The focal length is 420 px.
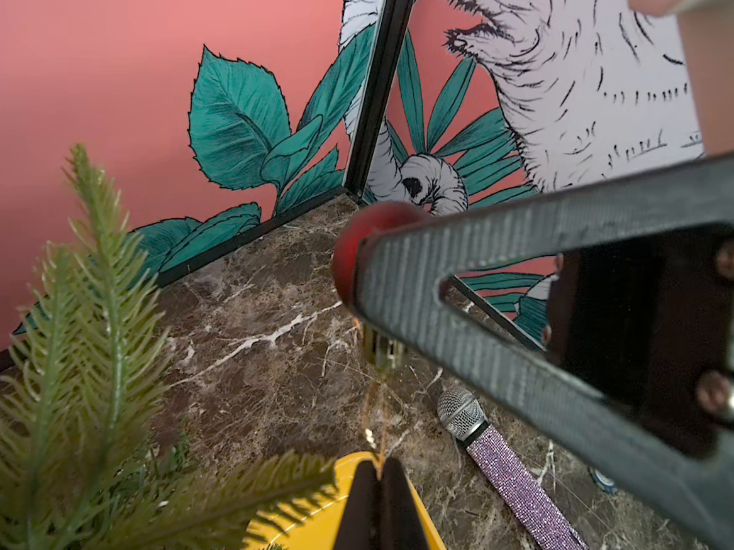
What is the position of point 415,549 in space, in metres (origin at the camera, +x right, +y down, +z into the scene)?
(0.008, 0.041, 0.071)

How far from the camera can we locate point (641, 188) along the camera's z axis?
0.061 meters

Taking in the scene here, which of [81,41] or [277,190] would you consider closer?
[81,41]

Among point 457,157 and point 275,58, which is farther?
point 457,157

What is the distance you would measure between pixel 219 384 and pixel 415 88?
0.496 metres

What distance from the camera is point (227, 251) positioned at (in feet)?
2.098

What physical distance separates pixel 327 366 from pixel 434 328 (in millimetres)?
496

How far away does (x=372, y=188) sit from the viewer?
830 mm

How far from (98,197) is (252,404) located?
1.343 ft

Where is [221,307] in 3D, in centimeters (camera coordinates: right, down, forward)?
(-19.4, 3.8, 57.6)

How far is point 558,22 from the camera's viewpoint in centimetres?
48.1

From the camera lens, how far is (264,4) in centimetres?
48.8

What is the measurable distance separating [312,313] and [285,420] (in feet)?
0.479

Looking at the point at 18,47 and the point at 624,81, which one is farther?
the point at 624,81

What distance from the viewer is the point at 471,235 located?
6.9 cm

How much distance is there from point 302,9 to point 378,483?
1.894ft

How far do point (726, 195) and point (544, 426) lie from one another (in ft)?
0.137

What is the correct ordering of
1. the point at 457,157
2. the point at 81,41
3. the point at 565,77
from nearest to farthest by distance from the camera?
1. the point at 81,41
2. the point at 565,77
3. the point at 457,157

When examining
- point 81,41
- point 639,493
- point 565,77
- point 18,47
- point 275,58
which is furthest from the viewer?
point 275,58

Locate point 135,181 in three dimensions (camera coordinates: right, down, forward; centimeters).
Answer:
(-27.4, -10.5, 50.3)

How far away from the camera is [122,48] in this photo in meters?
0.408

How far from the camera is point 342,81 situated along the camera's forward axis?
655 mm

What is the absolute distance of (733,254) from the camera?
0.059 metres
